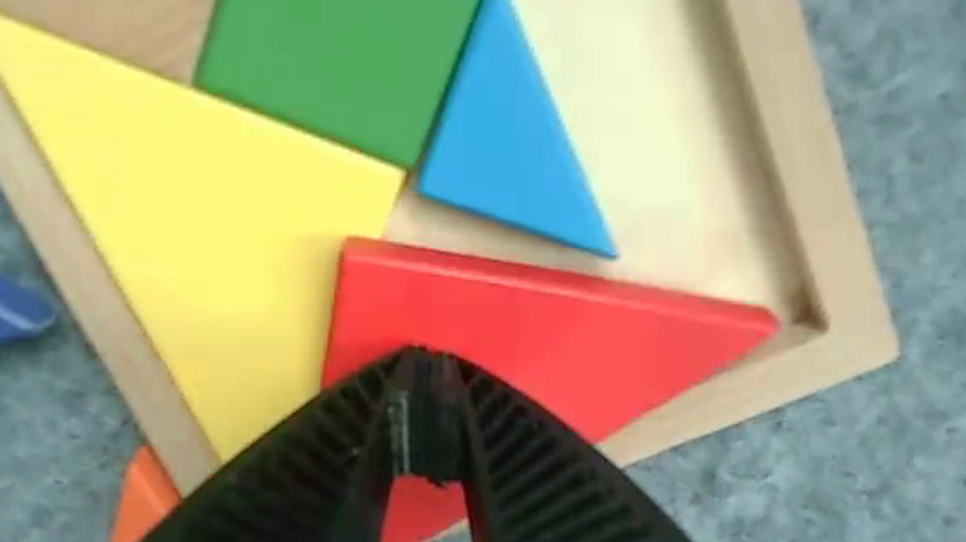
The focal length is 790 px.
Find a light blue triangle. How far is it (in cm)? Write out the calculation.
Position in the image: (514, 141)
Opposite edges: (419, 173), (559, 113)
Size in pixels = sqrt((559 - 419)^2 + (173 - 113)^2) = 152 px
Actual size ≈ 2.2 cm
Depth = focal length * actual size / size in pixels = 790 * 2.2 / 152 = 11.4 cm
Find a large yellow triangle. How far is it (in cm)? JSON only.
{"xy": [182, 222], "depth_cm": 11.8}
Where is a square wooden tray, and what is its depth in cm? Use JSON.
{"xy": [778, 62], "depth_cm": 11.2}
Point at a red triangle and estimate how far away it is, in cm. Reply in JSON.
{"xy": [602, 328], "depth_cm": 12.1}
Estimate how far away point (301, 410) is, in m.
0.104
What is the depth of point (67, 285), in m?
0.121
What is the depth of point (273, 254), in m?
0.120
